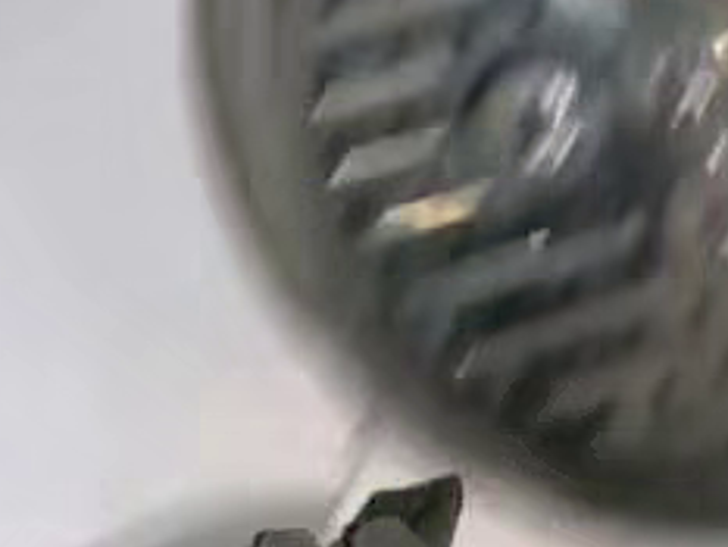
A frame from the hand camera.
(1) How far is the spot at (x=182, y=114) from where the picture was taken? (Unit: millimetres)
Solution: The depth is 502 millimetres.
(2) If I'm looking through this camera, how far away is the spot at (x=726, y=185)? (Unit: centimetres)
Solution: Its depth is about 35.2 centimetres.
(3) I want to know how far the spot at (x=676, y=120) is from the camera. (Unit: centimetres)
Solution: Somewhere near 35.5 centimetres.
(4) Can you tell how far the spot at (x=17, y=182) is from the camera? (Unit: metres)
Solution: About 0.507 metres from the camera.
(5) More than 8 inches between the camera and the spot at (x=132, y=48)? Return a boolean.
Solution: true
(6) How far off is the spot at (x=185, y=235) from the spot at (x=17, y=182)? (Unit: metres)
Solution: Somewhere around 0.077 metres.
